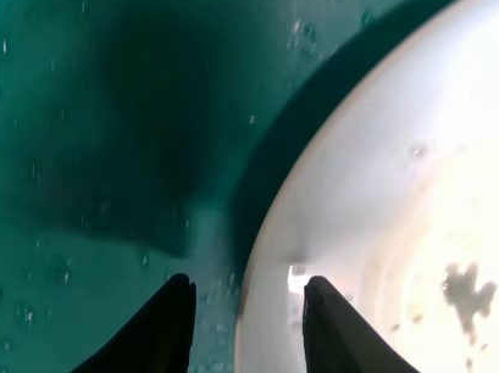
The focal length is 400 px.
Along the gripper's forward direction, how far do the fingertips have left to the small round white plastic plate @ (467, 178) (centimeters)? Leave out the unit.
1.6
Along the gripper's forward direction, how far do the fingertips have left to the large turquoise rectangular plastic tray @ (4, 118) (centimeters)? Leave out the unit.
1.7
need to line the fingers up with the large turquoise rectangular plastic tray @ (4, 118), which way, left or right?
left
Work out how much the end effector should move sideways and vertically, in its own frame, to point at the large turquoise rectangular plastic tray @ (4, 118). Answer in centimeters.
left 5.8, then up 3.9
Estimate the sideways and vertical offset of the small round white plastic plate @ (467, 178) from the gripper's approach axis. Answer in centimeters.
right 5.6, then up 2.3
